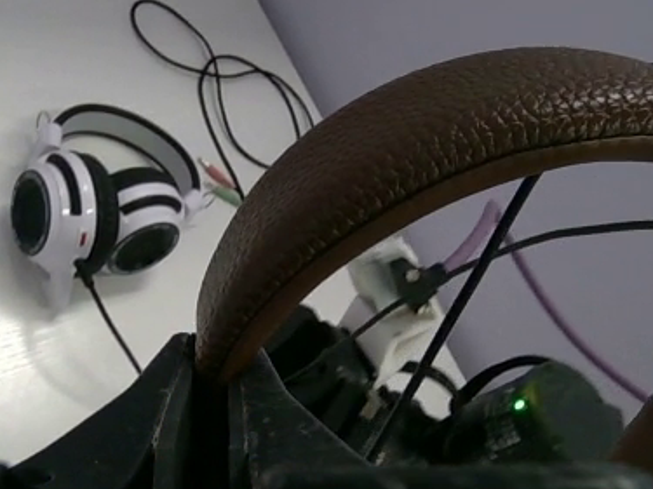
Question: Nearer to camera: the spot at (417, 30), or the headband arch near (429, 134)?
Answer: The headband arch near (429, 134).

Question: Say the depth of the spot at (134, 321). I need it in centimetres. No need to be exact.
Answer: 58 cm.

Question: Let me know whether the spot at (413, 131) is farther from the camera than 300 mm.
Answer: No.

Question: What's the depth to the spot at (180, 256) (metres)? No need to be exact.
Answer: 0.64 m.

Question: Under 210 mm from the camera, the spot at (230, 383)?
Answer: Yes.

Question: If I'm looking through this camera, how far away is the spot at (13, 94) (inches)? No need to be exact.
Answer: 24 in.

